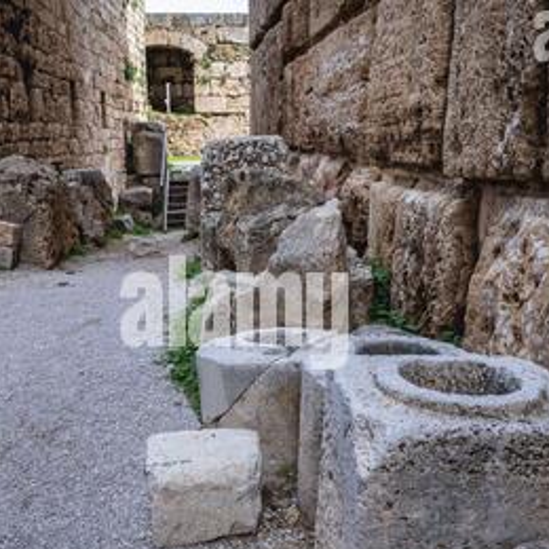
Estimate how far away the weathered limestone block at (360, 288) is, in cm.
313.1
